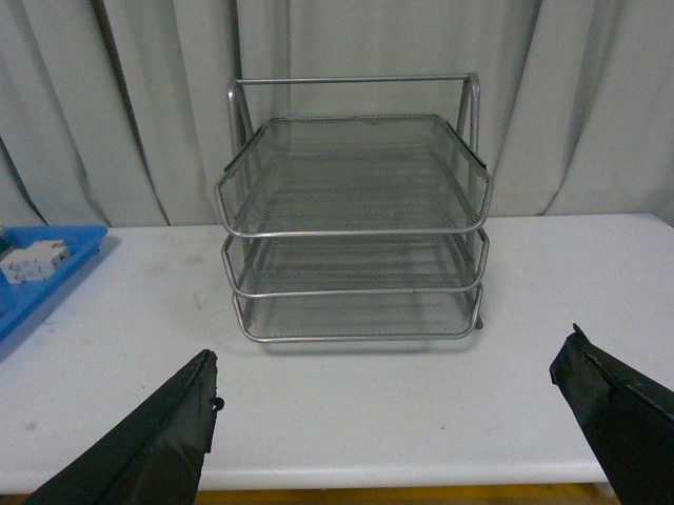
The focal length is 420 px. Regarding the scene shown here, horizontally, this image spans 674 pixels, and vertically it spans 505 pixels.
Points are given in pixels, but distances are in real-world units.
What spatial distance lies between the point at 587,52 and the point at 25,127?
83.4 centimetres

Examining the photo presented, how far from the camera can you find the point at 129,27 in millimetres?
550

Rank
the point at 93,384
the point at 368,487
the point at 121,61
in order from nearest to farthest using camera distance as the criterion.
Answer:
the point at 368,487 → the point at 93,384 → the point at 121,61

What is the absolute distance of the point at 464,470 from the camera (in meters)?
0.346

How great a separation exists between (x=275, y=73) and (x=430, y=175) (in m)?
0.286

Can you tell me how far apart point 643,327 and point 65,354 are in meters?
0.675

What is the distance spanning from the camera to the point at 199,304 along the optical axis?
550mm

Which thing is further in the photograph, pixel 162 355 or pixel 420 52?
pixel 420 52

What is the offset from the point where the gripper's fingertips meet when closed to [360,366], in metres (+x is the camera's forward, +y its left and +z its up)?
(0.351, -0.017, -0.095)

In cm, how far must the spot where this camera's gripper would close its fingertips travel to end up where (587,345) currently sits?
4.8

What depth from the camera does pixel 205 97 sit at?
23.55 inches

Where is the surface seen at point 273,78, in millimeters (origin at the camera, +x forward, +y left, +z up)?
(594, 91, 255)

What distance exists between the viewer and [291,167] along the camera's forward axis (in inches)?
26.87

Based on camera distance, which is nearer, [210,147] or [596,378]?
[596,378]

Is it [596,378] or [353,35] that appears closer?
[596,378]

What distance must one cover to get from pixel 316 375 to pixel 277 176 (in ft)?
1.139

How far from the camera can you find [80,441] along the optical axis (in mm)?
381

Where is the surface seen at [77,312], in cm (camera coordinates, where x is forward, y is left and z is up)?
(54.1, 33.8, -7.2)

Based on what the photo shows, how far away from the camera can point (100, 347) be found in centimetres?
48.6

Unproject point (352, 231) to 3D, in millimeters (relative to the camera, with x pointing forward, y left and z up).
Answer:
(373, -13, 23)

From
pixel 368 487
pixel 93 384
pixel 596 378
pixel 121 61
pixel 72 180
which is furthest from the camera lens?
pixel 72 180

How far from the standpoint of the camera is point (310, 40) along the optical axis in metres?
0.578

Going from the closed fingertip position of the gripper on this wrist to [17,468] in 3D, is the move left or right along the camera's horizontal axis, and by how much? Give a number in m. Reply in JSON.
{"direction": "left", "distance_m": 0.285}

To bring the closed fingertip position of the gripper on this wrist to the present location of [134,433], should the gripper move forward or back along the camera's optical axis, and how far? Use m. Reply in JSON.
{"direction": "back", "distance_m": 0.029}

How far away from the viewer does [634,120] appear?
617 millimetres

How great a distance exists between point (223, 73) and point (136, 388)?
425 millimetres

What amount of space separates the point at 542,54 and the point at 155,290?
633 millimetres
